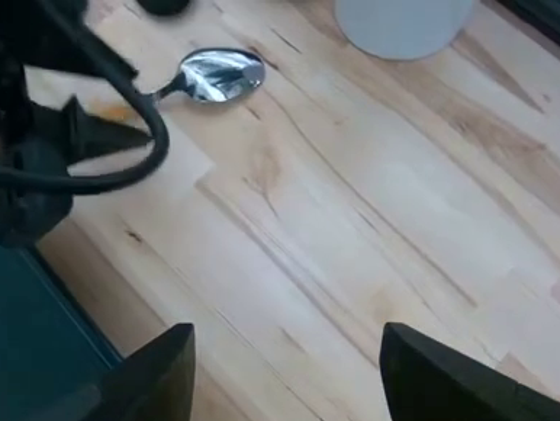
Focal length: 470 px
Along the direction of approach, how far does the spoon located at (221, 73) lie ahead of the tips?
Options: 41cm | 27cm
27cm
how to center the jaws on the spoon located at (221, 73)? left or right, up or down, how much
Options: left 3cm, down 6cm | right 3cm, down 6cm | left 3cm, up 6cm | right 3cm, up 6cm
left 3cm, up 6cm
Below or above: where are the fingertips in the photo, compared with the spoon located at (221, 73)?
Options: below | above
below
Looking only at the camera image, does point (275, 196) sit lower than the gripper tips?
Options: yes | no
no
